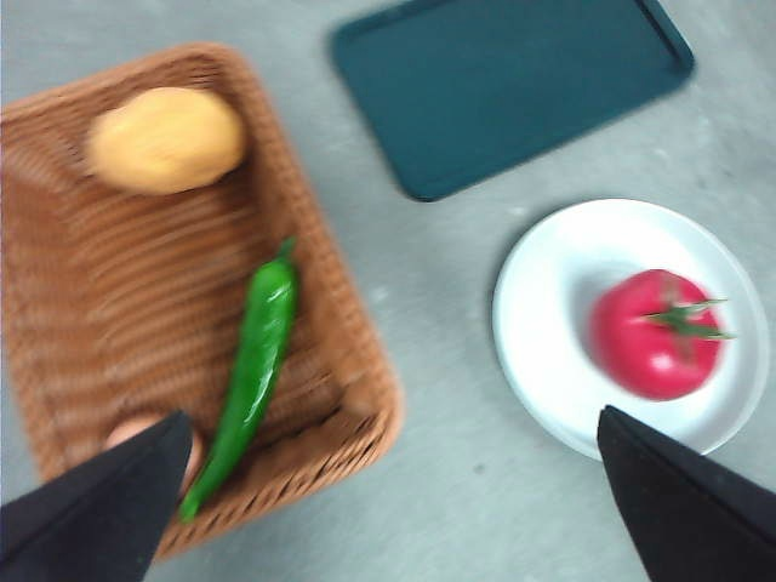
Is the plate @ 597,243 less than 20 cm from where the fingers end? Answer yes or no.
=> no
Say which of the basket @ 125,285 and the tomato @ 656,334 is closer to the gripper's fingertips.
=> The tomato is the nearer one.
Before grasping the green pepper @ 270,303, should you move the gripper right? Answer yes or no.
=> no
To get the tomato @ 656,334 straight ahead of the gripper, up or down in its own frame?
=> Move the gripper down.
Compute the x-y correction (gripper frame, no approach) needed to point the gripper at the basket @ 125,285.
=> Go 18.9 cm to the left and 5.9 cm down.
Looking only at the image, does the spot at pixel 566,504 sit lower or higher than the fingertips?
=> In the image, the spot at pixel 566,504 appears lower than the fingertips.
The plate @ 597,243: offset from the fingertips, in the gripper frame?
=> In the end effector's own frame, reaching the plate @ 597,243 takes a move of 14.7 cm to the right, 3.8 cm down and 29.0 cm forward.
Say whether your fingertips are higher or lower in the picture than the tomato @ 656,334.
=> In the picture, the fingertips appear lower than the tomato @ 656,334.
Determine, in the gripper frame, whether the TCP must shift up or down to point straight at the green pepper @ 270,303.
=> Move the gripper down.
